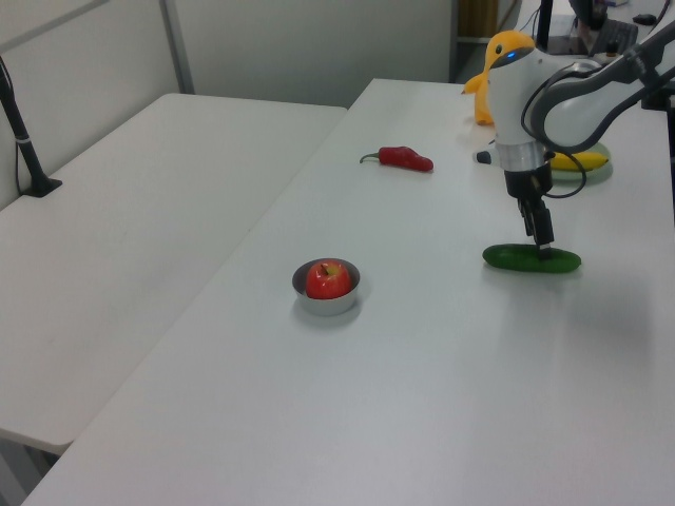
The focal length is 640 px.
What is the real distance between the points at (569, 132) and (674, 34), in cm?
17.1
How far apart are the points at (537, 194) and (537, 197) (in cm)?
0.6
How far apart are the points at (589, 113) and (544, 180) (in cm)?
19.6
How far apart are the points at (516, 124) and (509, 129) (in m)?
0.013
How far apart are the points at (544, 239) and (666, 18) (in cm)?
37.7
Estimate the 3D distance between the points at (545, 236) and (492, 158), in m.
0.159
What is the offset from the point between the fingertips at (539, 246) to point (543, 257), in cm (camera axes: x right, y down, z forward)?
-0.9, 2.0, -5.1
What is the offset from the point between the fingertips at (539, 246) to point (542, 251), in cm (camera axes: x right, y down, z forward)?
-1.3, 1.0, -5.8
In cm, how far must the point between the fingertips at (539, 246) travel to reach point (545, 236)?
8.1
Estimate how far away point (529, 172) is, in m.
1.082
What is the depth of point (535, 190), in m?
1.061
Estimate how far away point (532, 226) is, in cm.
109.3
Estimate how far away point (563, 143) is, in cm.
90.7
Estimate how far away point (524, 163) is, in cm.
103.4
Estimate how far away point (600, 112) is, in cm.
87.3
